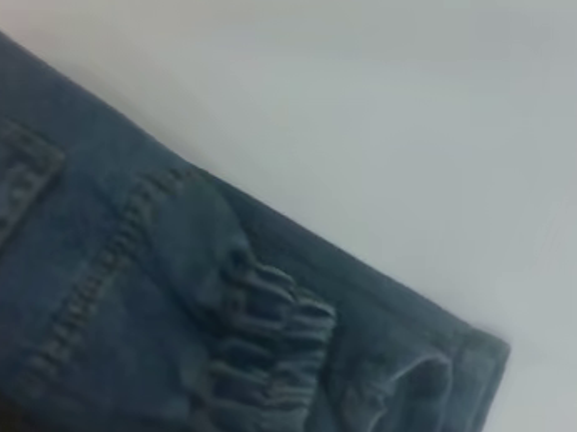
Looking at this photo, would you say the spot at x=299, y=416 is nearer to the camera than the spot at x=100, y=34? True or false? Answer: True.
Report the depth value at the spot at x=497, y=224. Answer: Around 0.451 metres.
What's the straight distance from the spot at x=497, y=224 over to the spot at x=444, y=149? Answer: Around 0.044 metres.
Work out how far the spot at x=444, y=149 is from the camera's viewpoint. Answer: Around 0.466 metres.
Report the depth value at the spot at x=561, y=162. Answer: Around 0.456 metres.
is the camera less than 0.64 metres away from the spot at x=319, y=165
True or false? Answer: True.
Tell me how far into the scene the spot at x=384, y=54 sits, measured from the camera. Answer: Around 0.486 metres.
